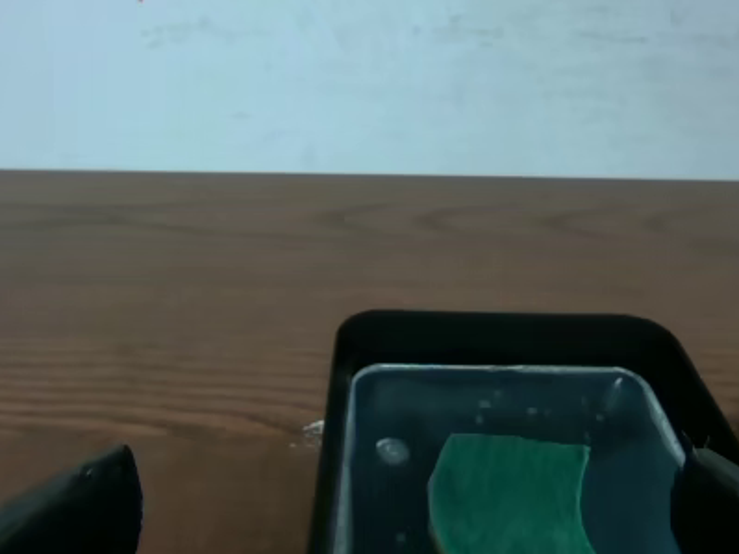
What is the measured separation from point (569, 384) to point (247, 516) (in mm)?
181

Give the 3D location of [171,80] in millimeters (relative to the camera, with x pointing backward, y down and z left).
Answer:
(-557, -179, 180)

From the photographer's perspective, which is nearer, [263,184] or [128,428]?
[128,428]

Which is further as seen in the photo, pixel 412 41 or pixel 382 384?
pixel 412 41

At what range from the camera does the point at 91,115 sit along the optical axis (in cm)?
57.6

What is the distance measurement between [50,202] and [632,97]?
0.543m

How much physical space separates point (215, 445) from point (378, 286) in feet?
0.556

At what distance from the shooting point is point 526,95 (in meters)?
0.555

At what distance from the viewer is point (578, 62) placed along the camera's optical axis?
53.7 cm

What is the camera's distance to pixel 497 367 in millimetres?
335

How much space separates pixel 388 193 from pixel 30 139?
1.134 ft

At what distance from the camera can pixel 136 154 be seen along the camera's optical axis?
1.957 feet

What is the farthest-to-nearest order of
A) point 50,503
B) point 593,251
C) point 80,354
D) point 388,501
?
point 593,251 > point 80,354 > point 388,501 > point 50,503

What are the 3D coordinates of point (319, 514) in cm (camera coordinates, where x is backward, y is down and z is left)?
(-25.7, 10.0, 2.1)

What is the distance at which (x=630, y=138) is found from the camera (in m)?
0.577

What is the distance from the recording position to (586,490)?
0.274m

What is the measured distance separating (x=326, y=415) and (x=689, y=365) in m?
0.184

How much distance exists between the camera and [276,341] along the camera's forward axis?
38.3 centimetres

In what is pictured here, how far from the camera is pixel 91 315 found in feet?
1.335

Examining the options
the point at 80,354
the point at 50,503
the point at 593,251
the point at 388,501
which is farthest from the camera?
the point at 593,251

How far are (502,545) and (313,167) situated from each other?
436mm

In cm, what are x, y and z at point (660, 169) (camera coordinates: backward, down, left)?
(-59.6, -11.0, -29.9)

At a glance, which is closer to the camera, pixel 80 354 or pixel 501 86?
pixel 80 354
